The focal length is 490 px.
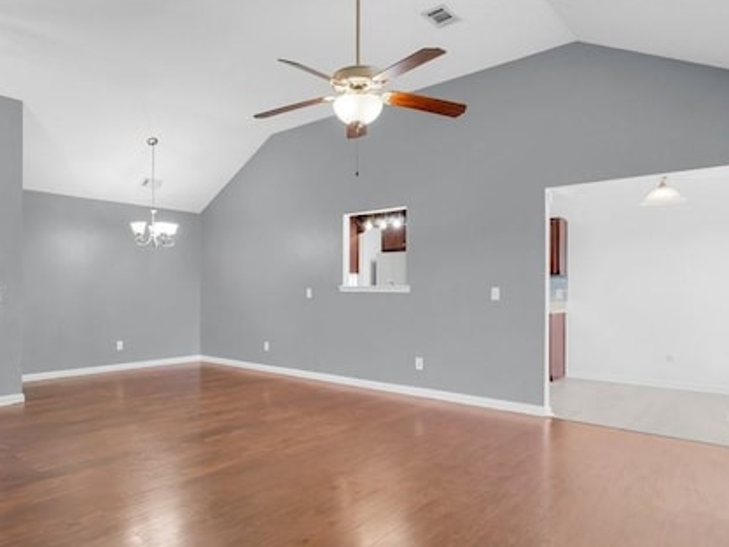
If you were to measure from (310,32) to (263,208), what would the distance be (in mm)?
3255

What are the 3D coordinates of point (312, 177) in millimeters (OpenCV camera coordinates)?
(-763, -1326, 6814)

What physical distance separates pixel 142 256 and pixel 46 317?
171 centimetres

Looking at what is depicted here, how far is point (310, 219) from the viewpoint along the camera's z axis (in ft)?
22.4

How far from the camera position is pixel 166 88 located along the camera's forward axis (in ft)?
17.4

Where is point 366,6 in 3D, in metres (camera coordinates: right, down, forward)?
(-0.01, -2.21, 4.18)

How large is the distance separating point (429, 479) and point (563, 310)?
4.65 meters

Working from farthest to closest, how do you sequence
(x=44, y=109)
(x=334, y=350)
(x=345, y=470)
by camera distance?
(x=334, y=350), (x=44, y=109), (x=345, y=470)

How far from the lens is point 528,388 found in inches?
201

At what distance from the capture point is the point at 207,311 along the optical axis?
8.19 metres

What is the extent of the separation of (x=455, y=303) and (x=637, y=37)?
9.20ft

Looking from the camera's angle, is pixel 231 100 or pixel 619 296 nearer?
pixel 231 100

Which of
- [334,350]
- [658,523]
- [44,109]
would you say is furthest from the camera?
[334,350]

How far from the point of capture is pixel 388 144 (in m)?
6.11

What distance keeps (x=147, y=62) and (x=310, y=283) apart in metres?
3.37

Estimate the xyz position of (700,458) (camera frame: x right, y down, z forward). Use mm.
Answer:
(2424, 1369, 3906)

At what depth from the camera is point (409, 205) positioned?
594 cm

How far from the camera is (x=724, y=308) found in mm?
6273

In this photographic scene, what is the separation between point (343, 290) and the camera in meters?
6.42

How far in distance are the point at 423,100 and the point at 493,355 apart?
3.28m

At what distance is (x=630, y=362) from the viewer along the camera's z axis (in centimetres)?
679

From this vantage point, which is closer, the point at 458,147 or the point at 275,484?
the point at 275,484

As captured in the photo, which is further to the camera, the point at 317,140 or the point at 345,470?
the point at 317,140
